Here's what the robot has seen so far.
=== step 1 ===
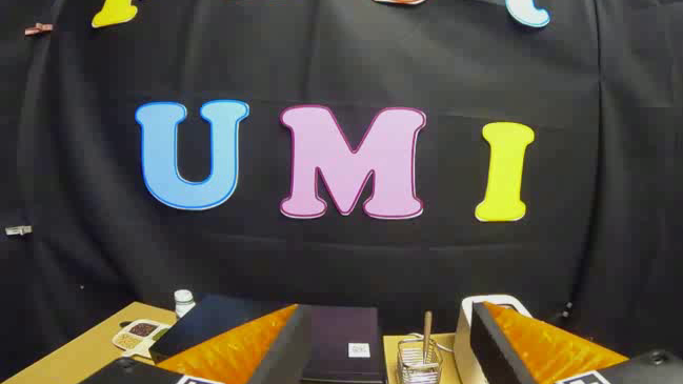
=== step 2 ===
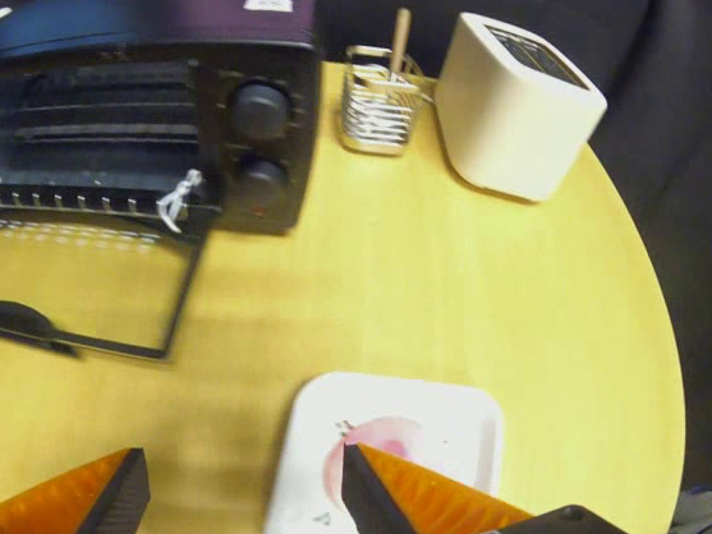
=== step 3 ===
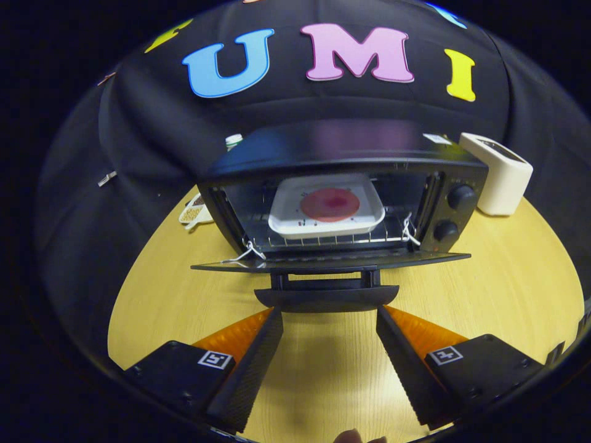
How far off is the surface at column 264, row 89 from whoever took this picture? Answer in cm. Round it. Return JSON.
{"result_cm": 54}

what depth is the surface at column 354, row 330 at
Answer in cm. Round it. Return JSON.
{"result_cm": 21}

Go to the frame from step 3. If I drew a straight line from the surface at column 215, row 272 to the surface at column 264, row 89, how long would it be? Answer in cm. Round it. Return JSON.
{"result_cm": 65}

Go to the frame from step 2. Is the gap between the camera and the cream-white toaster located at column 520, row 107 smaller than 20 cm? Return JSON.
{"result": false}

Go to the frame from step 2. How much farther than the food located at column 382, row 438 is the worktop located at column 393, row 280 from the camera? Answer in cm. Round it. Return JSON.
{"result_cm": 9}

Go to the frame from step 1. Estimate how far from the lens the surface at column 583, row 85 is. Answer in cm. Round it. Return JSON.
{"result_cm": 85}

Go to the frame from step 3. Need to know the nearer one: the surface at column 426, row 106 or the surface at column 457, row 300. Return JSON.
{"result": "surface at column 457, row 300"}

